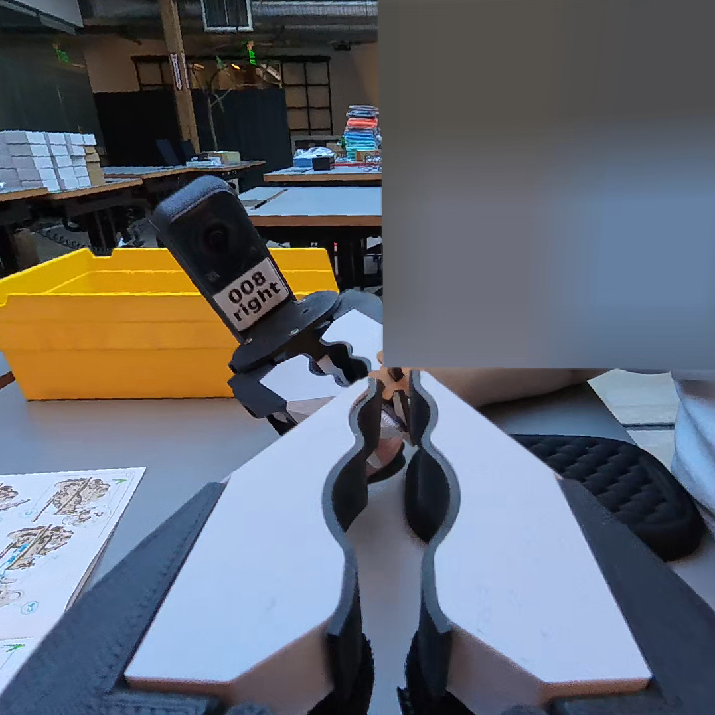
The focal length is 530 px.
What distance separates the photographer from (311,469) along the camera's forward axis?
0.322 feet

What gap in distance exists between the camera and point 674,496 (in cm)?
31.4

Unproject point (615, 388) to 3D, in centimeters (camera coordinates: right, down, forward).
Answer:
(104.0, 14.0, 207.4)

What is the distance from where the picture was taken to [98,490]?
37.4 cm

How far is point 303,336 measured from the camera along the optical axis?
295 mm

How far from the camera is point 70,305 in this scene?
47.1 cm

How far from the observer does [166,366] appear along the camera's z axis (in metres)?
0.499

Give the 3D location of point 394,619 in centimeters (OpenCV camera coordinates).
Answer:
(1.9, 13.5, 25.6)

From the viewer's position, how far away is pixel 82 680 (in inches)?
2.46

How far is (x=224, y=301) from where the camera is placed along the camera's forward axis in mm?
318

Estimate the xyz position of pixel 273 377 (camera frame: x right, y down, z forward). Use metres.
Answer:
(-0.041, 0.013, 0.273)

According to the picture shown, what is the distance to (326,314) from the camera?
11.80 inches
